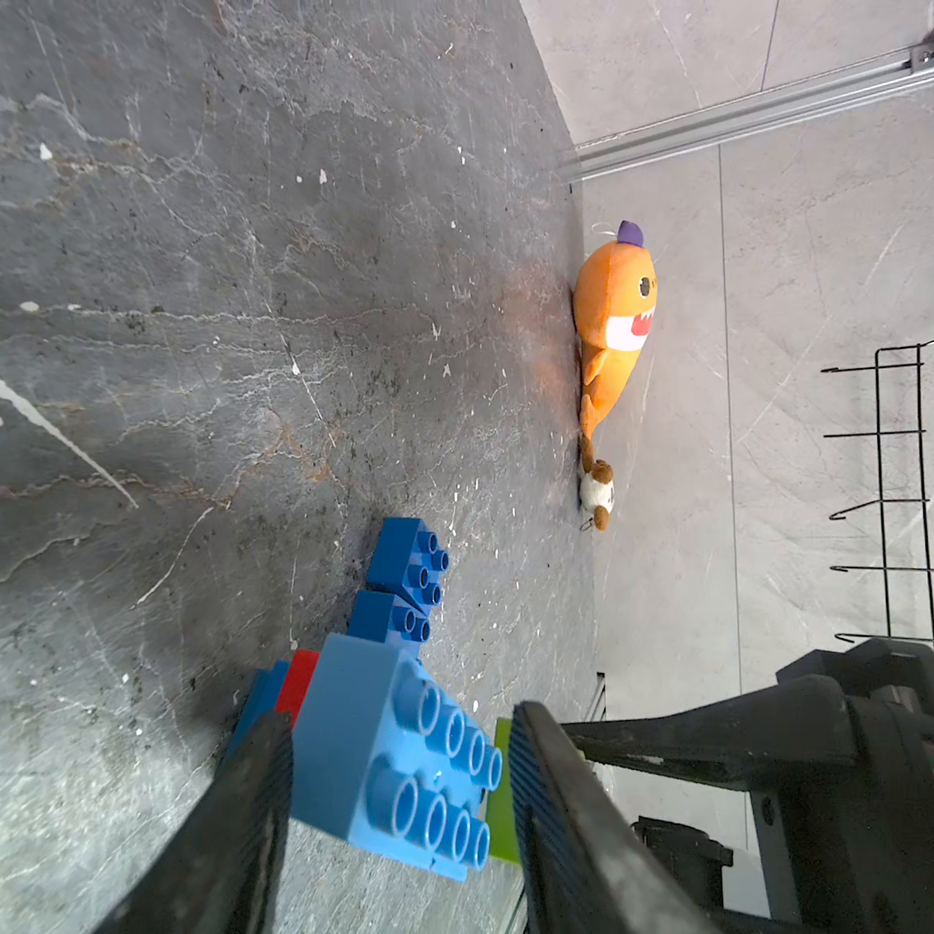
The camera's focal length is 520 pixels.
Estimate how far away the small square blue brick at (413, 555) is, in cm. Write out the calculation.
Physical size ≈ 3.2 cm
Opposite edges: (400, 596), (424, 523)
Size in pixels = √((424 − 400)² + (596 − 523)²) = 77 px
Depth = focal length × physical size ÷ size in pixels = 520 × 3.2 ÷ 77 = 21.6 cm
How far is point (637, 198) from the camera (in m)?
0.758
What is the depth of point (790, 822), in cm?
15.2
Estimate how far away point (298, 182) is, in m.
0.198
